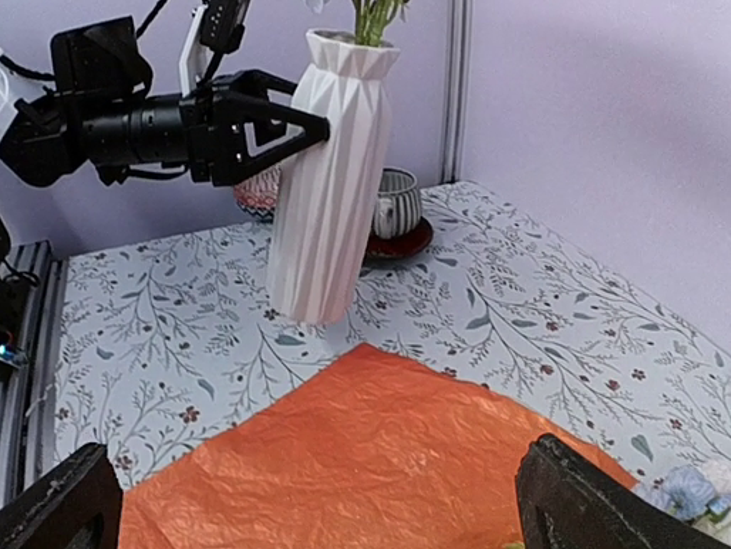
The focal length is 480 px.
> Down or up in the picture: which way must the orange paper at [381, 465] go to end up at the vase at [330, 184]? Format: JSON
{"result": "up"}
> Is the gripper's fingertip position past the vase after moving 10 centimetres forward? Format: JSON
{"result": false}
> in the photo, which way should the gripper shift sideways to get in line with the orange paper at [381, 465]? Format: JSON
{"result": "right"}
